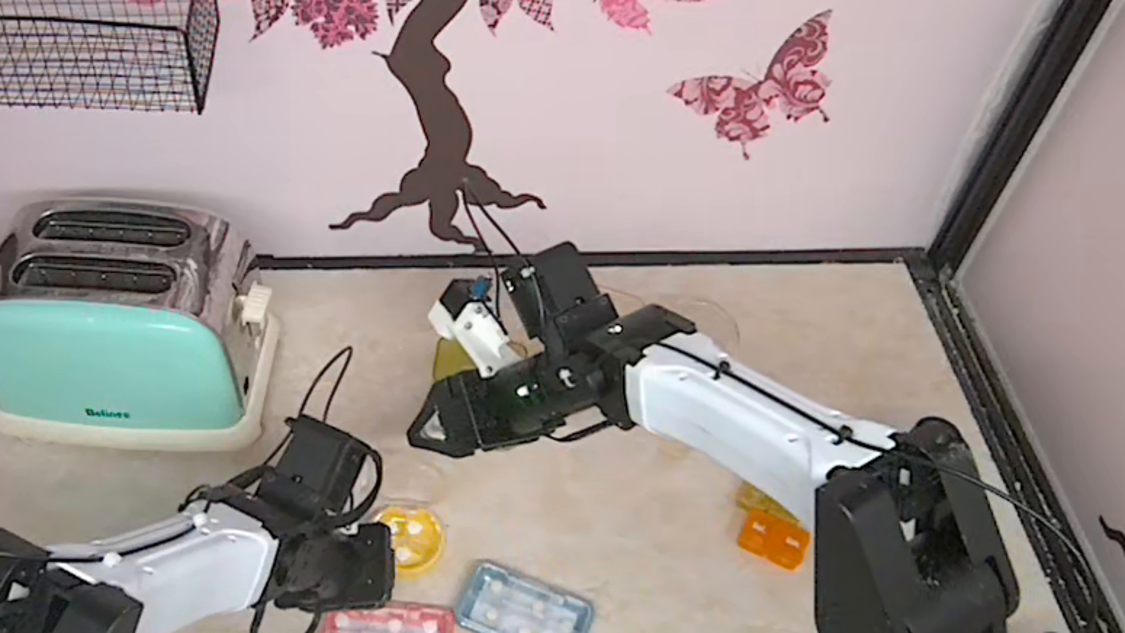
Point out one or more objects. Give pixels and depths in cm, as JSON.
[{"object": "blue rectangular pillbox", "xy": [513, 610], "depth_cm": 93.9}]
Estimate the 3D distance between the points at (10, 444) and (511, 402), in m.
0.54
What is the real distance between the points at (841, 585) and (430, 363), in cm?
61.5
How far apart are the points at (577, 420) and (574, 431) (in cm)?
25.8
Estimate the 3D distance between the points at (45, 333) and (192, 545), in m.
0.46
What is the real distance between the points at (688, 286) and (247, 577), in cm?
75.0
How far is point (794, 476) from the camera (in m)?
0.59
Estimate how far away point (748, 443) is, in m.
0.63
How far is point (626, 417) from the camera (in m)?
0.73
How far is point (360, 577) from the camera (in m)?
0.86
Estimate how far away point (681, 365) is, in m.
0.69
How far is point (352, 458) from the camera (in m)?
0.79
